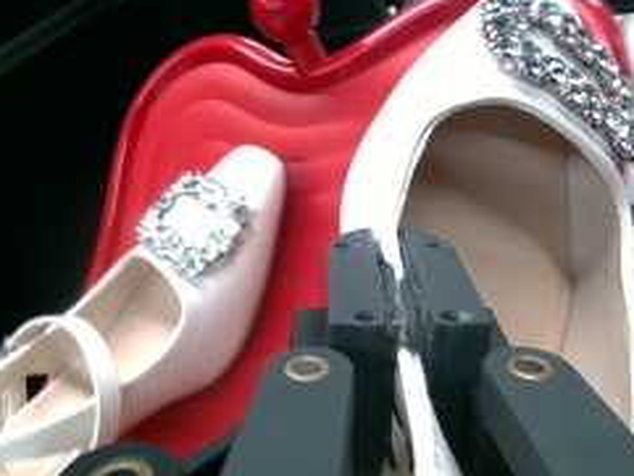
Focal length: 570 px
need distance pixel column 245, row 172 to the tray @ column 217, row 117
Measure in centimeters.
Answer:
Close to 8.2 cm.
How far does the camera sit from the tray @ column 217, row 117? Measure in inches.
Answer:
It's 12.8 in away.
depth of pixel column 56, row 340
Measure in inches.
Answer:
Somewhere near 10.3 in.
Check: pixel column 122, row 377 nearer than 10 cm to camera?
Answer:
no
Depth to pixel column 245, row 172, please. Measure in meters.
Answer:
Its depth is about 0.257 m.
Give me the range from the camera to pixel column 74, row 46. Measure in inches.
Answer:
That's 46.1 in.
